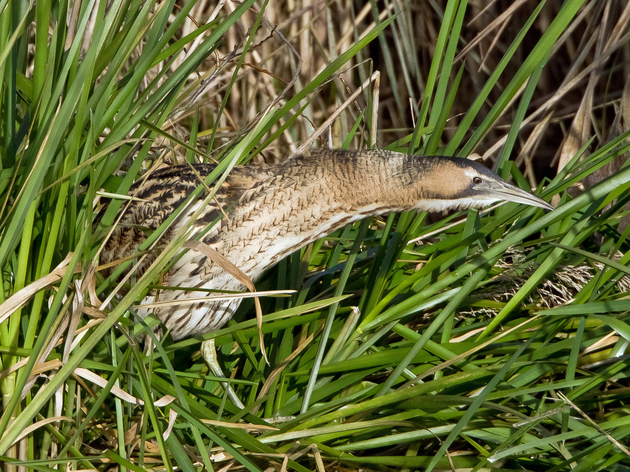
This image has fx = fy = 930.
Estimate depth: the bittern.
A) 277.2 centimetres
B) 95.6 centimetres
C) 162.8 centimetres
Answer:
B) 95.6 centimetres
